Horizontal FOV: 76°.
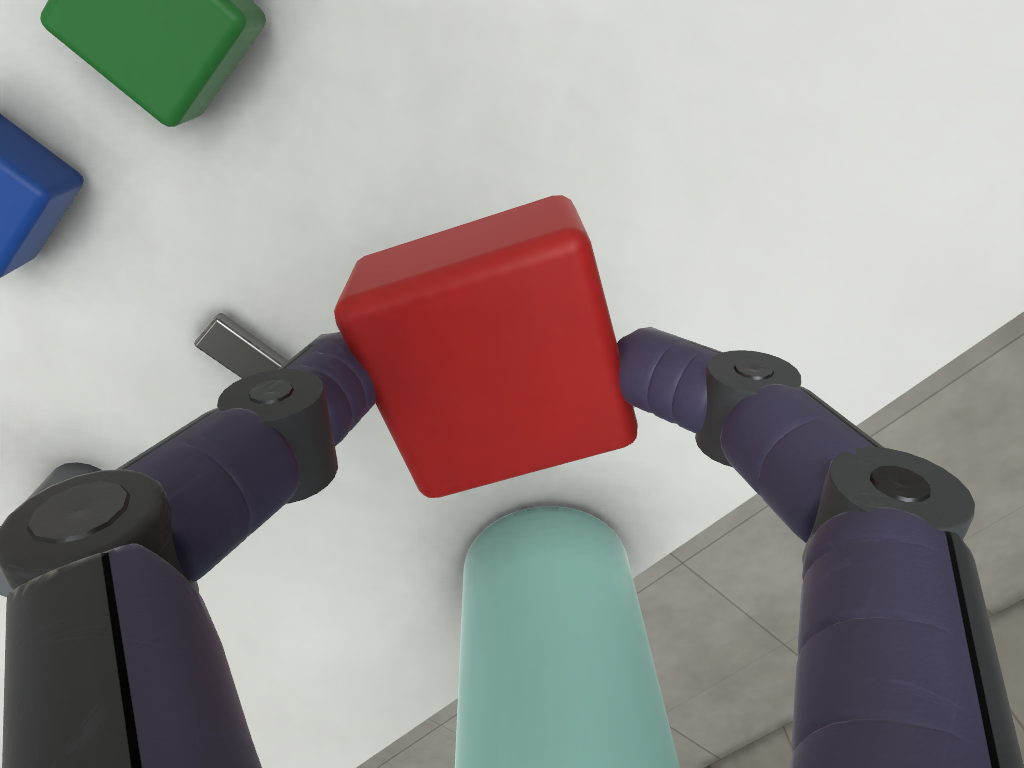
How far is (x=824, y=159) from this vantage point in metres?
0.27

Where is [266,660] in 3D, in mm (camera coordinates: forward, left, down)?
(425, 159, 180)

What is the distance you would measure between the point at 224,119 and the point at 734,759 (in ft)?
7.61

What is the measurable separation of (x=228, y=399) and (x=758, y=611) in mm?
1854

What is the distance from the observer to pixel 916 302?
0.31m

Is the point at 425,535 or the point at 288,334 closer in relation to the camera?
the point at 288,334

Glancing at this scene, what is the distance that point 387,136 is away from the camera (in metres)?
0.27

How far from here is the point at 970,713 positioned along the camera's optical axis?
0.197 ft

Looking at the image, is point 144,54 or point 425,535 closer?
point 144,54

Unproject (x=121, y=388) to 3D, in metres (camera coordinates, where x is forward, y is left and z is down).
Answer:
(0.320, 0.191, 0.002)

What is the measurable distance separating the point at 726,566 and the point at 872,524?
1685 mm

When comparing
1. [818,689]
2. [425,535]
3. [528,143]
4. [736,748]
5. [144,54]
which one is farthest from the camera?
[736,748]

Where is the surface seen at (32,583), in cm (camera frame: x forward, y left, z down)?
(7.4, 5.4, 2.3)

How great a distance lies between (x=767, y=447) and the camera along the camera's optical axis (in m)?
0.10

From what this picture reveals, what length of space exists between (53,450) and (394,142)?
0.24 meters

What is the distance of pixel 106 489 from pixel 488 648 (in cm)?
23.9

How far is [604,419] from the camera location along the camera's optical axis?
133 mm

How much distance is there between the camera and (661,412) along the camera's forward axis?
0.13 metres

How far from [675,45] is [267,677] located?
435 millimetres

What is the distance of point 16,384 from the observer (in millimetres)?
317

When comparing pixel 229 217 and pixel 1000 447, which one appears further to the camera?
pixel 1000 447

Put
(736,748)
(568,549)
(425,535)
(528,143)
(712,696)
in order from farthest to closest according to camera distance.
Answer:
(736,748) > (712,696) > (425,535) > (568,549) > (528,143)

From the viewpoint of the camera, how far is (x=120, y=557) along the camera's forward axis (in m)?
0.08
